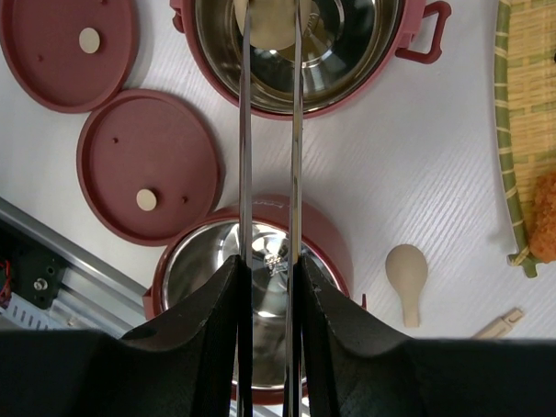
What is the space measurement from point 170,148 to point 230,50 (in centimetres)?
10.9

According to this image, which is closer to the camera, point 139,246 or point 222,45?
point 222,45

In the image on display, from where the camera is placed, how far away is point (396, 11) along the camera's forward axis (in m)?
0.22

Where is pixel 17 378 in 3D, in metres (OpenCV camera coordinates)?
(-0.023, 0.015, 0.031)

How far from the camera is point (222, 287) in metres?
0.11

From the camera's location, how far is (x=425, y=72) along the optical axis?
0.891 ft

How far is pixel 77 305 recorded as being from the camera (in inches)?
15.90

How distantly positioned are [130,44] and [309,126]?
167 mm

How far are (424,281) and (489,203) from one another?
0.271 ft

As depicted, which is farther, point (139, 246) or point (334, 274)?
point (139, 246)

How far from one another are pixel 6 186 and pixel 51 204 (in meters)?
0.06

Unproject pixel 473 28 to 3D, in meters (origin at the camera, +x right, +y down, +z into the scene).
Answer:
(0.141, -0.130, 0.258)

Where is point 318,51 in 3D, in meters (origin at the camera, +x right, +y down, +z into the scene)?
(0.030, -0.116, 0.267)

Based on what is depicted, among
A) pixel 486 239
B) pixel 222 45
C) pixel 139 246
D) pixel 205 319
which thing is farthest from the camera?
pixel 139 246

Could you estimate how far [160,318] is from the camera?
0.09m

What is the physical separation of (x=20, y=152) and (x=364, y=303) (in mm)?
379

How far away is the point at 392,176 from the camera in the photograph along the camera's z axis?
29.5 cm

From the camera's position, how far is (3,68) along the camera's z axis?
0.35m

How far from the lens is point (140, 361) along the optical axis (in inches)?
1.71

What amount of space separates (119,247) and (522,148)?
0.37 metres

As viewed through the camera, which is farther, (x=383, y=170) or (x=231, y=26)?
(x=383, y=170)

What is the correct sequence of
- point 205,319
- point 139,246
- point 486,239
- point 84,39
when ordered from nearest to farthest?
point 205,319, point 486,239, point 84,39, point 139,246

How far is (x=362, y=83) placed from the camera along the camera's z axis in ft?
0.74
